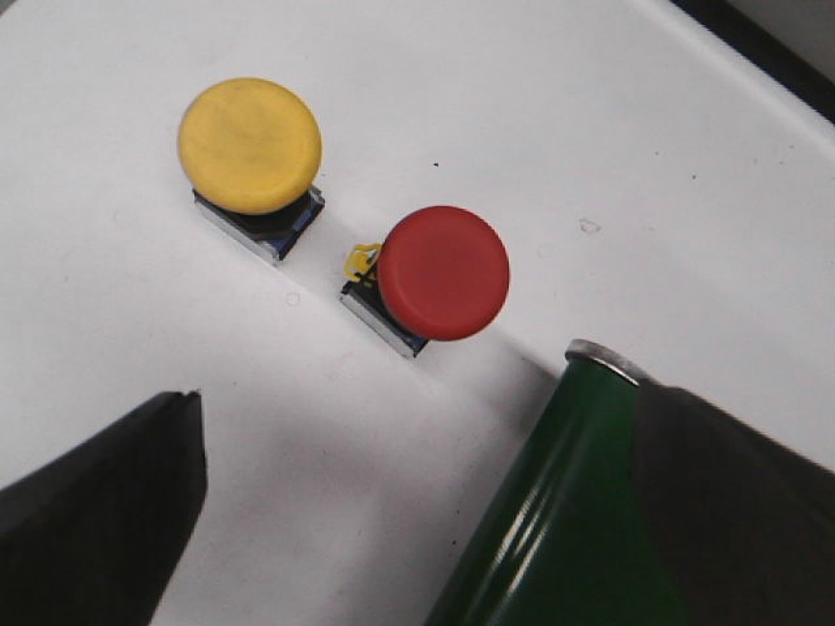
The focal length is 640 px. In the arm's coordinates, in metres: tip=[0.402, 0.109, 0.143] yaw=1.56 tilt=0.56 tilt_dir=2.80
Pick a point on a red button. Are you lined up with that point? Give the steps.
Red button: at (441, 266)
Going straight down, the gripper lands at: (339, 428)
Error right in the image ≈ 0.018 m
Error up in the image ≈ 0.048 m
Image right, in the arm's axes = (cos(yaw), sin(yaw)) = (cos(1.56), sin(1.56)) = (0.011, 1.000)
Image up, in the arm's axes = (-sin(yaw), cos(yaw)) = (-1.000, 0.011)
Move = error right × image right + error up × image up = 0.018 × (0.011, 1.000) + 0.048 × (-1.000, 0.011) = (-0.048, 0.019) m
Goal = tip + move = (0.402, 0.109) + (-0.048, 0.019) = (0.354, 0.128) m
Distance to move = √((-0.048)² + 0.019²) = 0.052 m
Lined up (within 0.02 m)? 0.052 ≥ 0.02, so no
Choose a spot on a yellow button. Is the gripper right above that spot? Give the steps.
Yellow button: at (251, 142)
Going straight down, the gripper lands at: (339, 428)
Error right in the image ≈ -0.036 m
Error up in the image ≈ 0.080 m
Image right, in the arm's axes = (cos(yaw), sin(yaw)) = (cos(1.56), sin(1.56)) = (0.011, 1.000)
Image up, in the arm's axes = (-sin(yaw), cos(yaw)) = (-1.000, 0.011)
Move = error right × image right + error up × image up = -0.036 × (0.011, 1.000) + 0.080 × (-1.000, 0.011) = (-0.080, -0.035) m
Goal = tip + move = (0.402, 0.109) + (-0.080, -0.035) = (0.322, 0.074) m
Distance to move = √((-0.080)² + (-0.035)²) = 0.087 m
Lined up (within 0.02 m)? 0.087 ≥ 0.02, so no
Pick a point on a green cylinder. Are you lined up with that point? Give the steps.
Green cylinder: at (561, 553)
Going straight down, the gripper lands at: (339, 428)
Error right in the image ≈ 0.055 m
Error up in the image ≈ -0.029 m
Image right, in the arm's axes = (cos(yaw), sin(yaw)) = (cos(1.56), sin(1.56)) = (0.011, 1.000)
Image up, in the arm's axes = (-sin(yaw), cos(yaw)) = (-1.000, 0.011)
Move = error right × image right + error up × image up = 0.055 × (0.011, 1.000) + (-0.029) × (-1.000, 0.011) = (0.030, 0.055) m
Goal = tip + move = (0.402, 0.109) + (0.030, 0.055) = (0.432, 0.164) m
Distance to move = √(0.030² + 0.055²) = 0.063 m
Lined up (within 0.02 m)? 0.063 ≥ 0.02, so no
